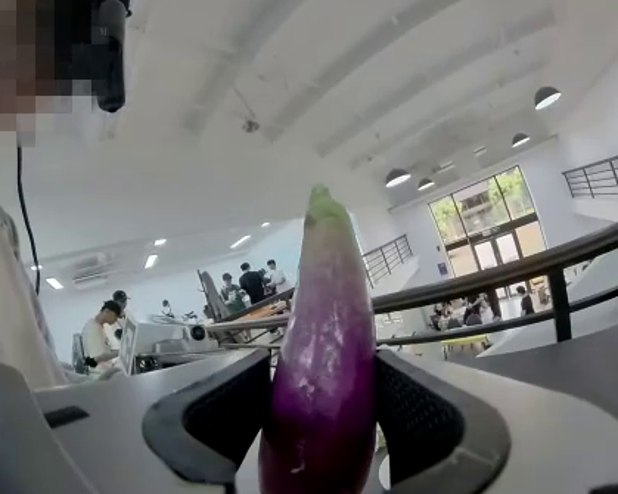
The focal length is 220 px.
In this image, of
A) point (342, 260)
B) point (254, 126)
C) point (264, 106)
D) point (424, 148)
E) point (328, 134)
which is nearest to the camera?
point (342, 260)

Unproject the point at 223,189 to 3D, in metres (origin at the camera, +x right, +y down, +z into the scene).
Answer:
(-1.277, -0.855, 3.196)

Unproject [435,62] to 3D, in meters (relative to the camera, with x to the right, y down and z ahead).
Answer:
(2.062, -3.088, 2.771)

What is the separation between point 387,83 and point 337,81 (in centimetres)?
99.7

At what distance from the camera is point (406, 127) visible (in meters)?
4.400

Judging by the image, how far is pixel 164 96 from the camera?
2125 millimetres

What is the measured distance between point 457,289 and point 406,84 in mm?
4089

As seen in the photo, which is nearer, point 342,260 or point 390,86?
point 342,260

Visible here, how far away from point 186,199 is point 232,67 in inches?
68.51

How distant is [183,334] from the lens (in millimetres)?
230

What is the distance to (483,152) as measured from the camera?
4.909 m

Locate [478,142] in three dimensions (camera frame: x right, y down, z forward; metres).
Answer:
(4.515, -2.842, 4.774)

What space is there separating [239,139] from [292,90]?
118.8cm

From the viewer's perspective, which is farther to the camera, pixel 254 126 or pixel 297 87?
pixel 297 87

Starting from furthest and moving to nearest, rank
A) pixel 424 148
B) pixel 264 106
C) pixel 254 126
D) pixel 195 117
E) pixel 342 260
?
pixel 424 148, pixel 264 106, pixel 195 117, pixel 254 126, pixel 342 260

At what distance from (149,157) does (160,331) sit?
320.2cm

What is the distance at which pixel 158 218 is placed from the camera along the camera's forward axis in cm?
244.7

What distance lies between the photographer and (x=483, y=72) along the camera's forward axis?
285.4 cm

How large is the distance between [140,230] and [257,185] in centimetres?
196.3

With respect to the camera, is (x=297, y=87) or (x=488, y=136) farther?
(x=488, y=136)

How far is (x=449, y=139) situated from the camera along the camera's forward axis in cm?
494.7

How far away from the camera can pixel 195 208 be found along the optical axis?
9.266ft

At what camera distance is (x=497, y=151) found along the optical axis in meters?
4.702
